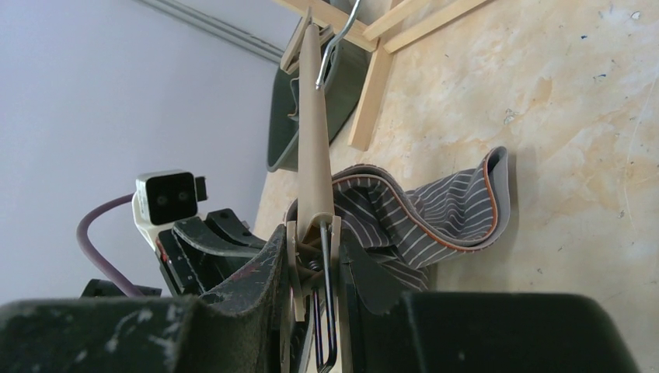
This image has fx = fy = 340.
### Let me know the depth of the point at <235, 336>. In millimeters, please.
48

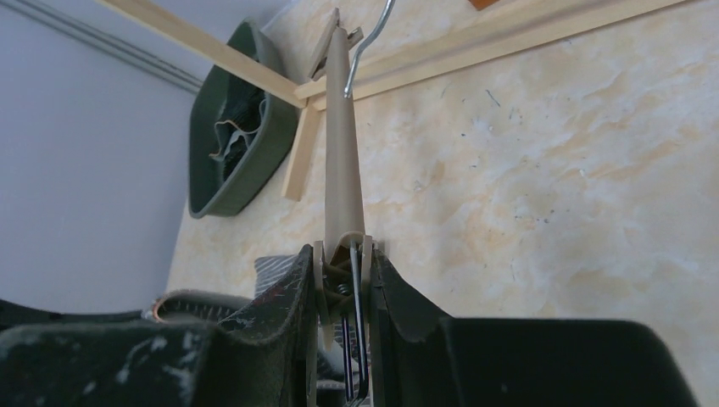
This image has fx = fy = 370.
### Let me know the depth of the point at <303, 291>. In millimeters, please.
99

